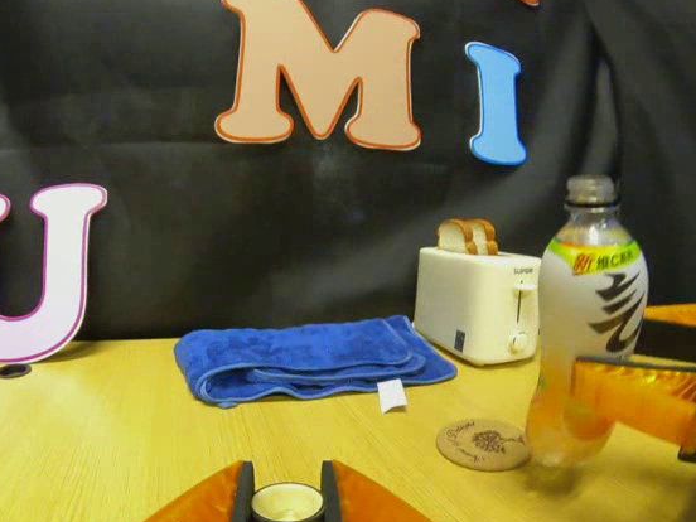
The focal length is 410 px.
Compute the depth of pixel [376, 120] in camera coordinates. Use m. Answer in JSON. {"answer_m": 0.67}
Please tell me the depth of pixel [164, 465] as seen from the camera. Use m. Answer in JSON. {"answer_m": 0.27}
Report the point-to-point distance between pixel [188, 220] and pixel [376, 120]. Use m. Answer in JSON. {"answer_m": 0.37}
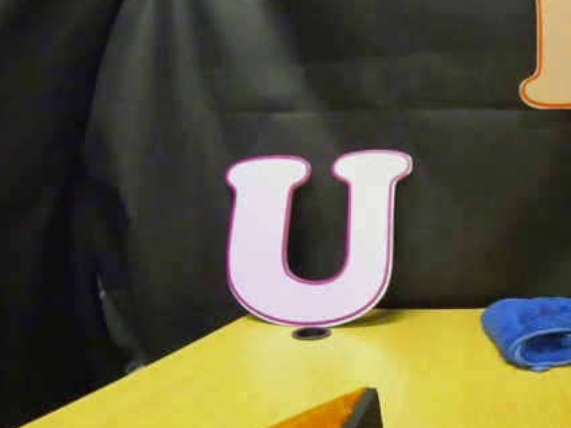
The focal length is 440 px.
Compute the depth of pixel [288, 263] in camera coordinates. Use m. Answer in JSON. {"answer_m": 0.75}
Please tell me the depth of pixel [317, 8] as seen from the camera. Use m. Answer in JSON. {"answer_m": 0.69}
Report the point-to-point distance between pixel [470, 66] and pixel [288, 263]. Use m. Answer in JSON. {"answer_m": 0.47}
